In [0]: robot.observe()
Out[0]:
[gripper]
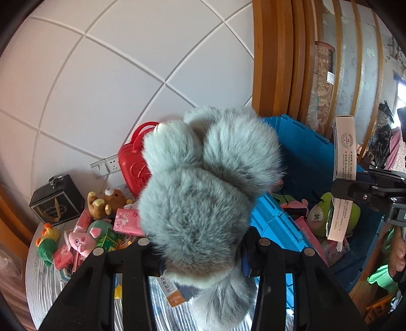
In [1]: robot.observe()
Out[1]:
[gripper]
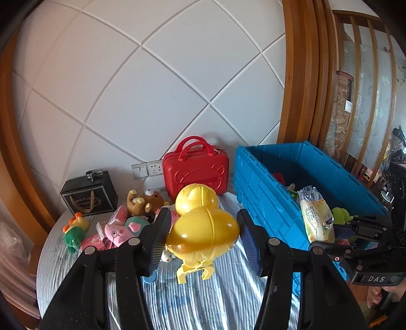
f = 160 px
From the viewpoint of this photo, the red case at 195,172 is 64.7 cm away.
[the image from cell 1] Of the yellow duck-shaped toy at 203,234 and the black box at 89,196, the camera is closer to the yellow duck-shaped toy.
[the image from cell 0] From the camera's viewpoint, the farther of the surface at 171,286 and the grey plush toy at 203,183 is the surface at 171,286.
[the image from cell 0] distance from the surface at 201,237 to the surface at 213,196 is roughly 2.1 cm
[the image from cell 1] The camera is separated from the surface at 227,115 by 72.0 cm.
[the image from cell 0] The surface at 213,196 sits 7.7 cm from the camera.
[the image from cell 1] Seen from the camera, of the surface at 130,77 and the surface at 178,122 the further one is the surface at 178,122.
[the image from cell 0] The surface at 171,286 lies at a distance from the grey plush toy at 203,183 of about 43.4 cm.
